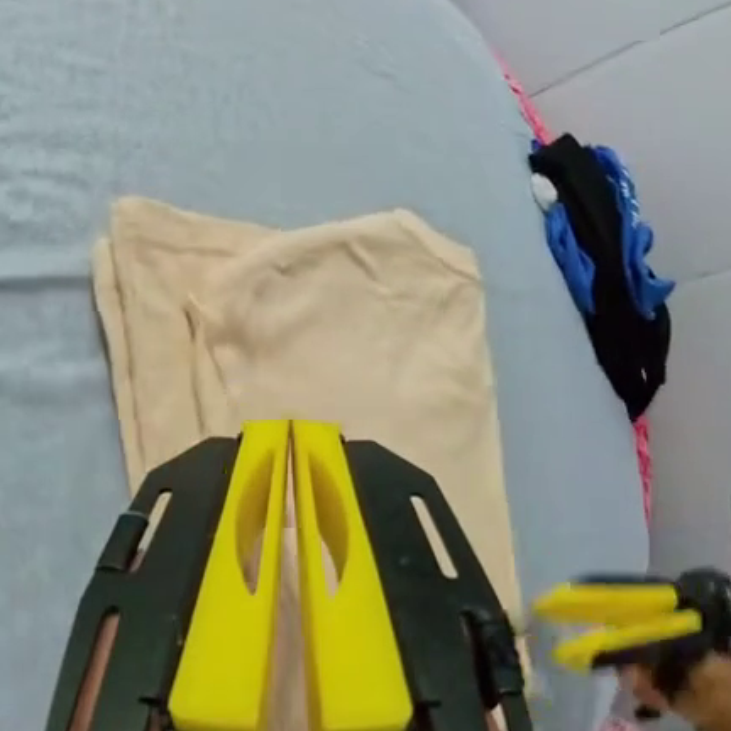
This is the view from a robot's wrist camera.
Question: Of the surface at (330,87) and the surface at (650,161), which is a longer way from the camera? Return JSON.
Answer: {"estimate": "surface at (650,161)"}

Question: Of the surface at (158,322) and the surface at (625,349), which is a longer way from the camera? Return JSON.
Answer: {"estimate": "surface at (625,349)"}

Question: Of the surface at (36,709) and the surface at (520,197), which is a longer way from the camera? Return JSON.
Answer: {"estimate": "surface at (520,197)"}

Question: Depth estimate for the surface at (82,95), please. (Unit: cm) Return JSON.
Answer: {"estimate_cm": 30.2}

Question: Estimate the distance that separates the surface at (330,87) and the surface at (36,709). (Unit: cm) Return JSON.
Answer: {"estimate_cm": 66.8}

